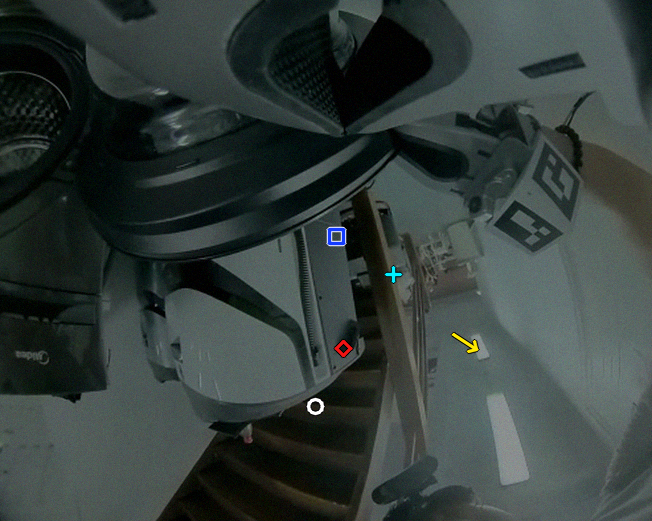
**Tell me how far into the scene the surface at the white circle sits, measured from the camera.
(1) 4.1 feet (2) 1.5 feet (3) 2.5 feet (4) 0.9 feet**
(1) 4.1 feet

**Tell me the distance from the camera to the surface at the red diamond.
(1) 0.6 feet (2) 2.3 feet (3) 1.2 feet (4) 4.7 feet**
(2) 2.3 feet

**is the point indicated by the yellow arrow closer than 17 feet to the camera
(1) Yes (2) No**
(1) Yes

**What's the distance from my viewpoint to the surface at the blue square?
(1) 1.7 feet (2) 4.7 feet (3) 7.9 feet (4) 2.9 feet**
(4) 2.9 feet

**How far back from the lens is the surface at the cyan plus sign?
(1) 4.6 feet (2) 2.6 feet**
(1) 4.6 feet

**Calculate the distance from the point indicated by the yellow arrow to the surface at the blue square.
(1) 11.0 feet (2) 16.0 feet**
(1) 11.0 feet

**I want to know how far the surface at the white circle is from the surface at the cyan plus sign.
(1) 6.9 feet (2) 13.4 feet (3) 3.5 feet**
(3) 3.5 feet

